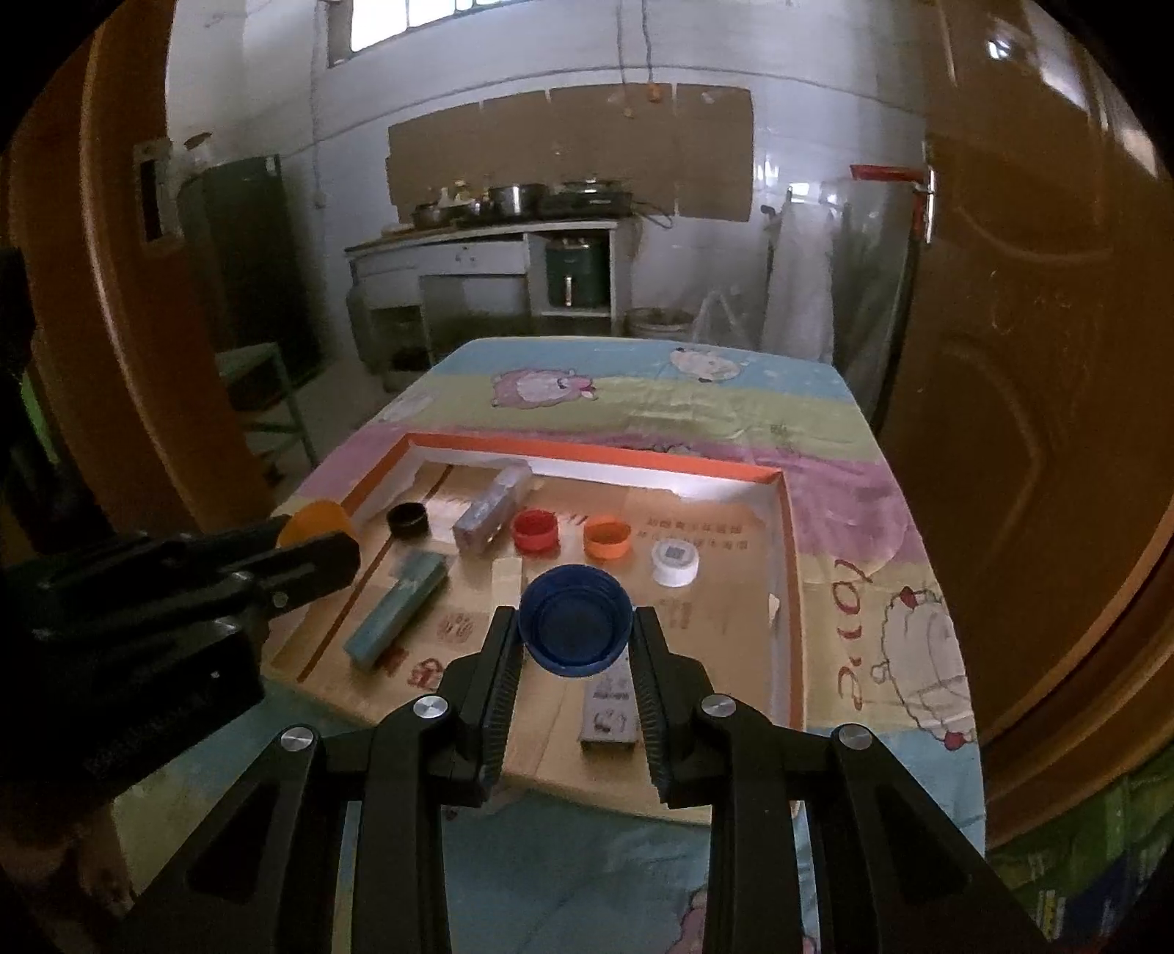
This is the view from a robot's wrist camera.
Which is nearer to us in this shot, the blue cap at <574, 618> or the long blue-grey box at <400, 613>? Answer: Looking at the blue cap at <574, 618> and the long blue-grey box at <400, 613>, what sits nearer the lens is the blue cap.
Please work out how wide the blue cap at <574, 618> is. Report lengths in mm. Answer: To grasp the blue cap at <574, 618>, the gripper must open about 29 millimeters.
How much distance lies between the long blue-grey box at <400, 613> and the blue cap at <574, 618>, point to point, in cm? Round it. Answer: Straight-line distance, the long blue-grey box at <400, 613> to the blue cap at <574, 618>: 16 centimeters.
